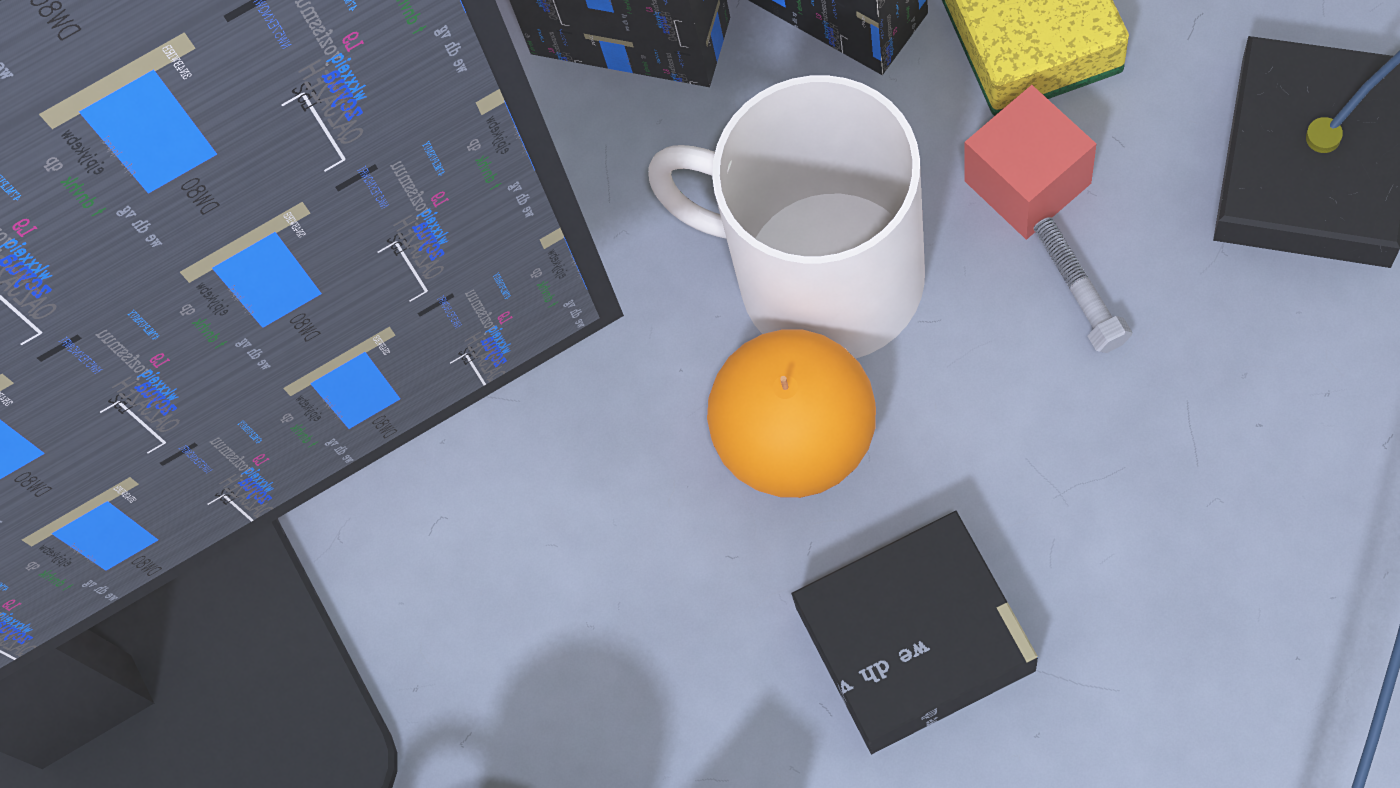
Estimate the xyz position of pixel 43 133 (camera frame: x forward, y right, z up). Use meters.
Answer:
(0.529, -0.165, 0.066)

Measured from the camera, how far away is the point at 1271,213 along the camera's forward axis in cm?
90.9

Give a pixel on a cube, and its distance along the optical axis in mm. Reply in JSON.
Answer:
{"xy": [1029, 161], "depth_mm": 914}

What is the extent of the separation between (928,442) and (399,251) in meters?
0.321

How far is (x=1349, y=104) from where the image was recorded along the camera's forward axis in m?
0.909

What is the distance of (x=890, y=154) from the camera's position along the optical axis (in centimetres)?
89.2

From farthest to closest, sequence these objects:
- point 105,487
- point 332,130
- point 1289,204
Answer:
1. point 1289,204
2. point 105,487
3. point 332,130

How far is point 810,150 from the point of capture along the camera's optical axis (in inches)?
36.14

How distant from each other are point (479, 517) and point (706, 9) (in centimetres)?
25.1

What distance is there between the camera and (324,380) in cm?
72.0

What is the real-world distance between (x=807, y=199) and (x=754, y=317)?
0.066m

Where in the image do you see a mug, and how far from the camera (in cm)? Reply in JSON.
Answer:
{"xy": [814, 201], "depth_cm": 96.0}

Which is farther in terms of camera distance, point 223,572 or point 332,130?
point 223,572

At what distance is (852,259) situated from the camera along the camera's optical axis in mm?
835

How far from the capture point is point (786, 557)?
90.9 centimetres

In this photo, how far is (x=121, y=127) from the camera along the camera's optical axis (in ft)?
1.784

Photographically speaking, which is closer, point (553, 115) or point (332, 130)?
point (332, 130)

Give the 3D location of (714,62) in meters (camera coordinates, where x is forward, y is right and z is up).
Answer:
(0.988, 0.007, 0.156)

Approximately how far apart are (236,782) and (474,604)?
125 mm
